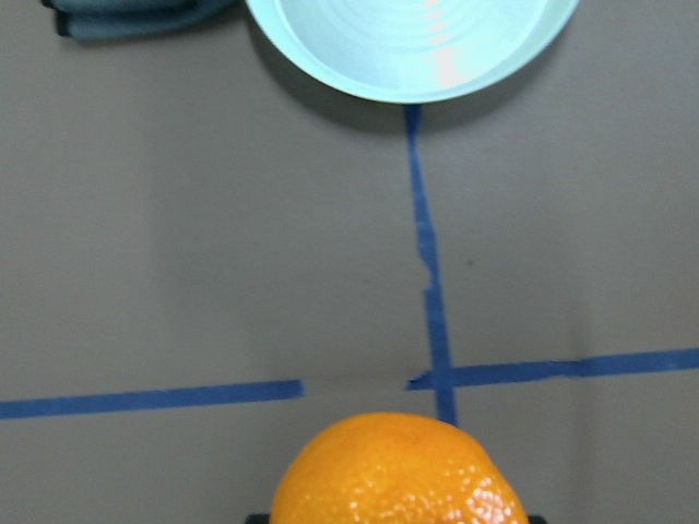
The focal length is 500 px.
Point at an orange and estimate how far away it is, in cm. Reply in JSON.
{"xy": [377, 468], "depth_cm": 14.7}
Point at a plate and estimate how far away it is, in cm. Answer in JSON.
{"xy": [401, 51], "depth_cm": 28.1}
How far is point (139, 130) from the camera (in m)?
0.293
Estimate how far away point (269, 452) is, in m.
0.265
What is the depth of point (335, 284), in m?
0.272
